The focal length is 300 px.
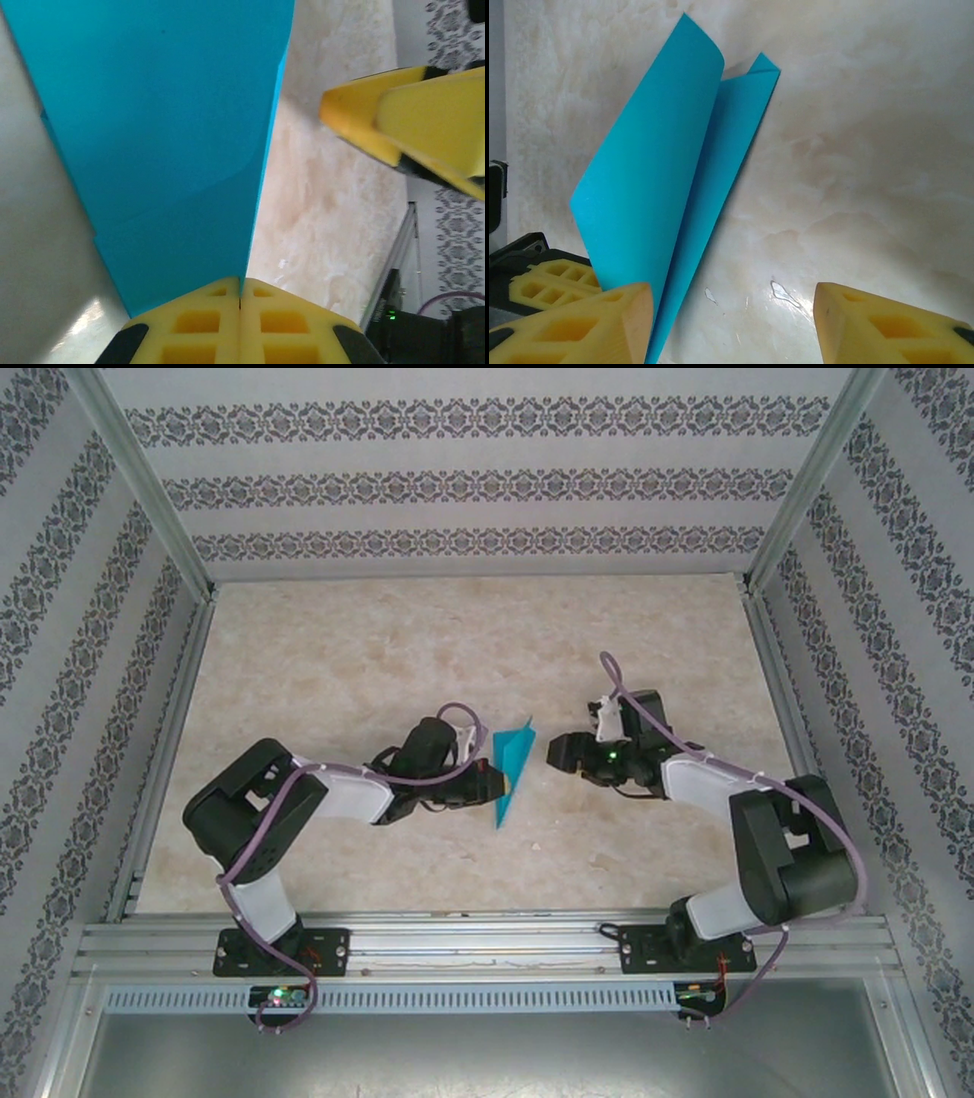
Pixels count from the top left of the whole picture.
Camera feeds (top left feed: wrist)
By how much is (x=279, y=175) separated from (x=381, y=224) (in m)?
0.262

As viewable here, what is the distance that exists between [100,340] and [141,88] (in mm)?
82

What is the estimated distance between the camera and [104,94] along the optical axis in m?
0.087

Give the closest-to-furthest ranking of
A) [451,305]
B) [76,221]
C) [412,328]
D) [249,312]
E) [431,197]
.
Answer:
[249,312] → [76,221] → [412,328] → [431,197] → [451,305]

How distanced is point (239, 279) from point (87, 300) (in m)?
0.050

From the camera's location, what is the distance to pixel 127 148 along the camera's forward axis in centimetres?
9.0

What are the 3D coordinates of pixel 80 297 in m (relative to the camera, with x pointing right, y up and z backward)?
(-0.049, -0.035, -0.093)

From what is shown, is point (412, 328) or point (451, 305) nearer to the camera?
point (412, 328)

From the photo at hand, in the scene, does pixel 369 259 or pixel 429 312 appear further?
pixel 429 312

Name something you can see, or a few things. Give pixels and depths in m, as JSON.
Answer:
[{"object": "paper", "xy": [167, 129], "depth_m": 0.090}]

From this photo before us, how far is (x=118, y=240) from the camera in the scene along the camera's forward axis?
0.096m

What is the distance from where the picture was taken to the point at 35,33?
0.262 feet

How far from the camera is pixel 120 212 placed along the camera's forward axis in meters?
0.094

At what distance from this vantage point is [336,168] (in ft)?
0.858

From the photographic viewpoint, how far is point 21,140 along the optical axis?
3.20 inches

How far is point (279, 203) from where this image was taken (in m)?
0.186

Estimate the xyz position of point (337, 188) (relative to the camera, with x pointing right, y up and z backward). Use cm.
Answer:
(8.9, -0.3, -26.5)
